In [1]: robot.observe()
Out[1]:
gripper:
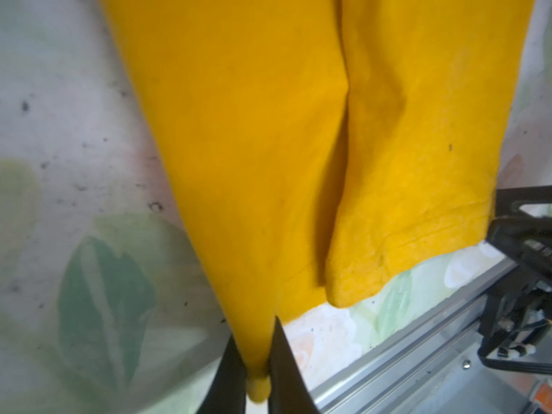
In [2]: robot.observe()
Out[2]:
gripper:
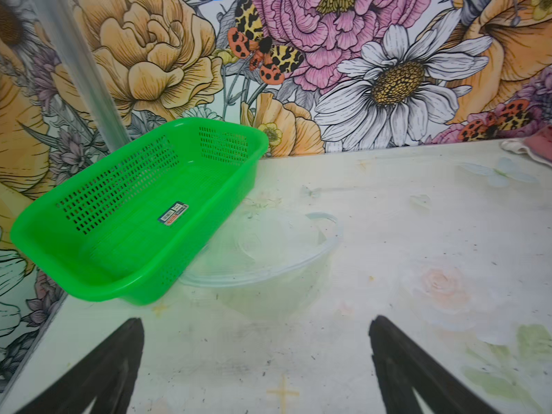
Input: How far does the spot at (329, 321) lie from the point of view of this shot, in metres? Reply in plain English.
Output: The spot at (329, 321) appears at a camera distance of 0.299 m.
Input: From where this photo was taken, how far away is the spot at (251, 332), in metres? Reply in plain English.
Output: The spot at (251, 332) sits 0.291 m from the camera.
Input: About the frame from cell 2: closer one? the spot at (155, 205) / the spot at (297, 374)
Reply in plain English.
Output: Between the spot at (155, 205) and the spot at (297, 374), the lens is nearest to the spot at (297, 374).
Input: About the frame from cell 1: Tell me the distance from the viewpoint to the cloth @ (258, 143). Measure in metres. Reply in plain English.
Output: The estimated depth of the cloth @ (258, 143) from the camera is 0.072 m.
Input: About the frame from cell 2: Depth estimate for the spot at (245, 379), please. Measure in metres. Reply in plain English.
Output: The spot at (245, 379) appears at a camera distance of 0.257 m.
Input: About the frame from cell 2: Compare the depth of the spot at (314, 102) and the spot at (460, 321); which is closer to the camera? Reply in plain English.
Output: Of the spot at (314, 102) and the spot at (460, 321), the camera is closer to the spot at (460, 321).
